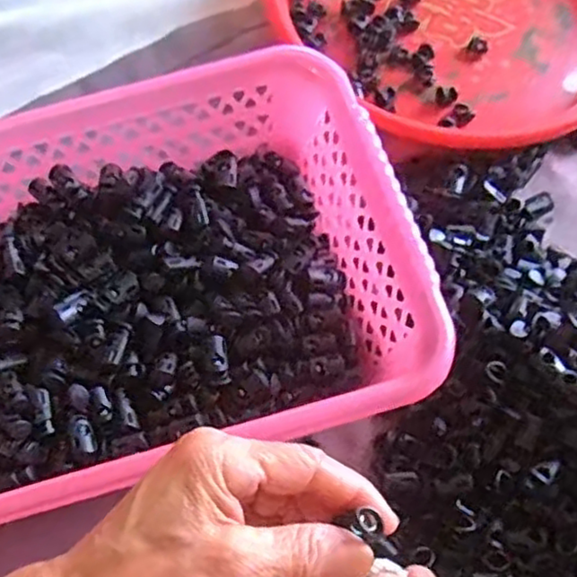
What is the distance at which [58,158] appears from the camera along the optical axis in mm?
399

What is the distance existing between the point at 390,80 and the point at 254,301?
195mm

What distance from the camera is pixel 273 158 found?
44.6 centimetres

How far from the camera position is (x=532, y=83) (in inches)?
19.66

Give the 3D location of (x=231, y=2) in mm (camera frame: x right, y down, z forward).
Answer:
(-46, -206, 534)

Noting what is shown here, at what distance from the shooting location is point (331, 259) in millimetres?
419

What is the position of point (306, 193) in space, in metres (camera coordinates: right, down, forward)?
(0.009, -0.055, 0.432)

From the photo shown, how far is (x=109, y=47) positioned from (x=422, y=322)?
1.043 feet

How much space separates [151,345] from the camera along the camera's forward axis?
0.368 meters

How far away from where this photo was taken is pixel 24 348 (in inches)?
14.36

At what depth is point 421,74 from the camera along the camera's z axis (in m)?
0.491

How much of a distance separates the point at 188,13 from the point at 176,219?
0.673 ft

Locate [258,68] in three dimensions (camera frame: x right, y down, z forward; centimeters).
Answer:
(-1.9, -12.1, 40.6)

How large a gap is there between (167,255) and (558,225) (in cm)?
24.8

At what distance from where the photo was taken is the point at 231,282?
388 mm

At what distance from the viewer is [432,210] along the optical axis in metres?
0.435
